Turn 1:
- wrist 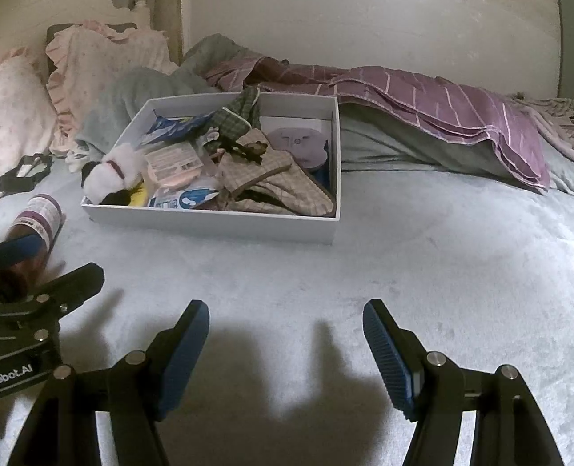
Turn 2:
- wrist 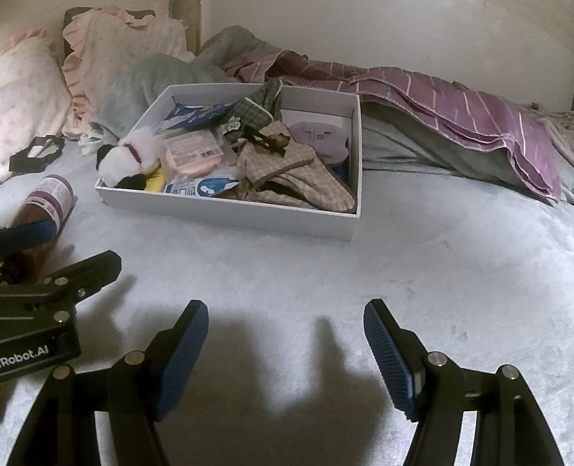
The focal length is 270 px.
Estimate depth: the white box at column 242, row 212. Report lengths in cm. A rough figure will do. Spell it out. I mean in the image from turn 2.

Twenty-two centimetres

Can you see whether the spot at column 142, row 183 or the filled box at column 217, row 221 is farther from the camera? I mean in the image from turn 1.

The spot at column 142, row 183

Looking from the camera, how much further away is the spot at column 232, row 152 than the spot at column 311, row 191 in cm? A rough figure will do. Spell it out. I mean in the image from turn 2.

Four centimetres

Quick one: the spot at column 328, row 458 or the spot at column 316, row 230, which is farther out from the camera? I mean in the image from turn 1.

The spot at column 316, row 230

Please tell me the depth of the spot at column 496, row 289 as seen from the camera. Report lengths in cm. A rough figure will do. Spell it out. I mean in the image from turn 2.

Eighteen centimetres

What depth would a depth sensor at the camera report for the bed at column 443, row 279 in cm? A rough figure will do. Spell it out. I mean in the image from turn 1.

Twenty centimetres

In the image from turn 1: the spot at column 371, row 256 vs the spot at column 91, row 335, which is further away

The spot at column 371, row 256

